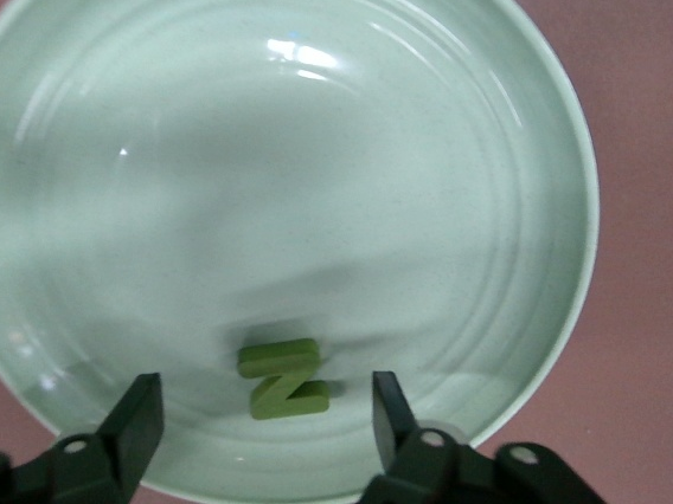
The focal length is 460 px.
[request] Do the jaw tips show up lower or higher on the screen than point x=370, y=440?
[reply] higher
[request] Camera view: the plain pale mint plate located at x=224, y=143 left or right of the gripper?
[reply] left
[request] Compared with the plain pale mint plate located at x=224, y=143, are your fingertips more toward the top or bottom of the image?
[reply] bottom
